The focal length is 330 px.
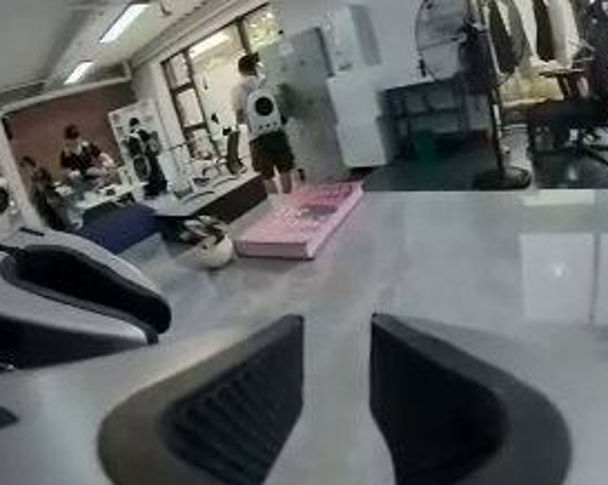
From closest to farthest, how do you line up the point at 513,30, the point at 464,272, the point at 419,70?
the point at 464,272
the point at 513,30
the point at 419,70

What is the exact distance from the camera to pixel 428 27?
2.58m

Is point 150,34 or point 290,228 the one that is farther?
point 150,34

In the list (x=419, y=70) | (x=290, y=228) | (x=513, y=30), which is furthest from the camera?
(x=419, y=70)

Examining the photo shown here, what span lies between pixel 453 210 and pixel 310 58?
3.16 meters

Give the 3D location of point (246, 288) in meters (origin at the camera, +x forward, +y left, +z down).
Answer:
(0.512, 0.086, 0.069)

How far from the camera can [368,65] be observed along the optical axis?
2942 millimetres

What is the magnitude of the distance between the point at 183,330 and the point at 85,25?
4.05m

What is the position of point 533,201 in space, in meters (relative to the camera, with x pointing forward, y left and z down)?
(0.452, -0.354, -0.047)

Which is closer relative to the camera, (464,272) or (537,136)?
(464,272)

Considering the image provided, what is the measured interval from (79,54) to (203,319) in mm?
4778

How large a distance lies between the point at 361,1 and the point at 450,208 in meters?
3.33

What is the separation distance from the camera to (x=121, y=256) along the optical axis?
780 millimetres

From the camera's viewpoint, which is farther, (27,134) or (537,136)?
(27,134)

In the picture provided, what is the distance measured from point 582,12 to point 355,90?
2189 mm

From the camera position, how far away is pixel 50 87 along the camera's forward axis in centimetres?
403.8

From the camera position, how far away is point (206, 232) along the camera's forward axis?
56.4 cm

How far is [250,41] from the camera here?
162.16 inches

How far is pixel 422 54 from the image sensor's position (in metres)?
2.72

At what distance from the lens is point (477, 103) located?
2.67 metres

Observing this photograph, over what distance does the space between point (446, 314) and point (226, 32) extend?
4865 millimetres

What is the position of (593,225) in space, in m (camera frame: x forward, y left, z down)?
(0.351, -0.371, 0.000)

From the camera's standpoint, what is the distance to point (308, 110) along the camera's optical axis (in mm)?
3407
